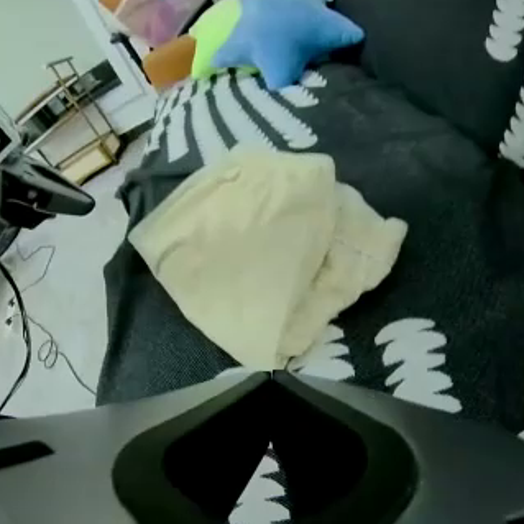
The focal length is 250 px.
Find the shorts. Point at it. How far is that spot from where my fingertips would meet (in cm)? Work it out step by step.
Where the fingertips would meet: at (257, 368), depth ≈ 10.7 cm
Shorts: at (253, 248), depth ≈ 21.9 cm
Forward = object depth - fingertip depth = 21.9 - 10.7 = 11.2 cm
Right of the fingertips ≈ -1.0 cm
Down from the fingertips ≈ -5.6 cm
Straight-line distance = √(forward² + right² + down²) = √(11.2² + (-1.0)² + (-5.6)²) = 12.6 cm
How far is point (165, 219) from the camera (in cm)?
28.2
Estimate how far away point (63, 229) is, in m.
1.246
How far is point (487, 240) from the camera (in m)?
0.183
